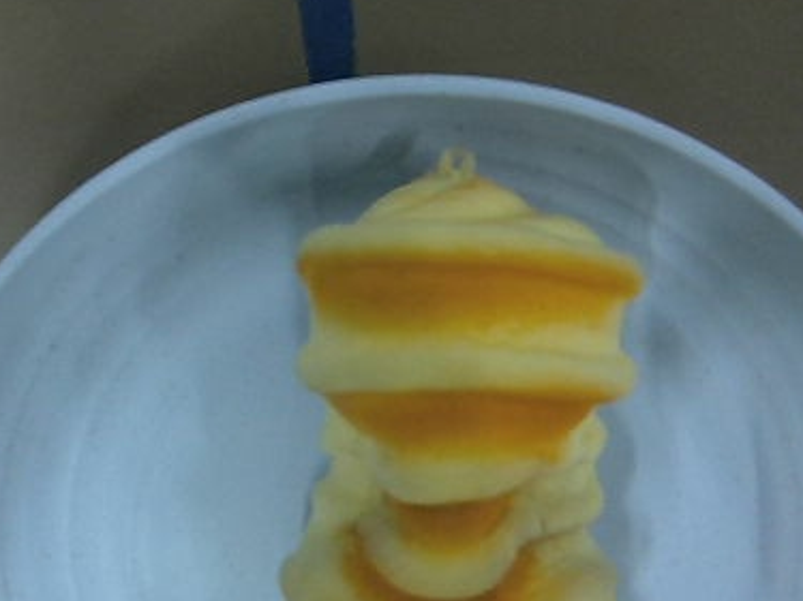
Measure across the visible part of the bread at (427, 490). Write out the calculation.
Real size ≈ 4.9 cm
Opposite edges: (317, 485), (602, 498)
Size in pixels = √((602 − 317)² + (498 − 485)²) = 285 px
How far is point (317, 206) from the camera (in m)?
0.188
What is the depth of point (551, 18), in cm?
18.5
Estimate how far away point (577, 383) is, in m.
0.157
